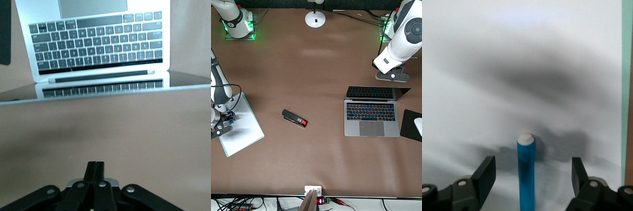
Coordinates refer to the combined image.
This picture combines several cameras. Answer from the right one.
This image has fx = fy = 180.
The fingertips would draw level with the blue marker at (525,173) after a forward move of 0.6 centimeters.
